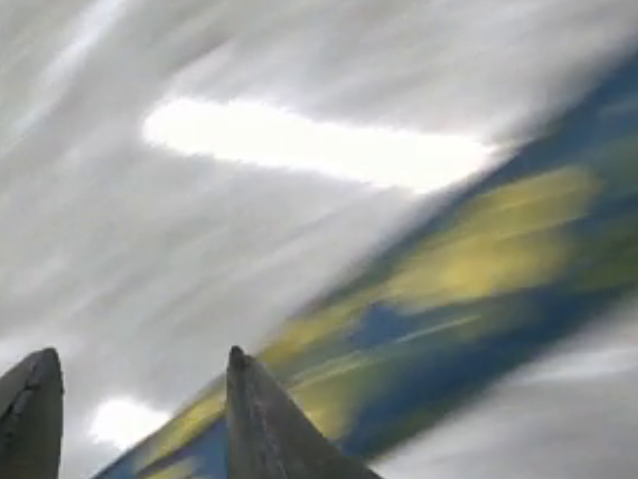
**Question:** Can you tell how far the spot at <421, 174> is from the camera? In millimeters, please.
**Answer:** 267 mm

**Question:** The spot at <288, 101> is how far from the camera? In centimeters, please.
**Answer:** 28.3 cm

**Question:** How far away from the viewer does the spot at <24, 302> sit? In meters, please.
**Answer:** 0.319 m

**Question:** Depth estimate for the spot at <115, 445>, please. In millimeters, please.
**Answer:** 303 mm

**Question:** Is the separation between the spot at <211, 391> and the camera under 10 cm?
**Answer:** Nope

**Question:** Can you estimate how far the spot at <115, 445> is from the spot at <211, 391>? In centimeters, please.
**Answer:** 4.2 cm

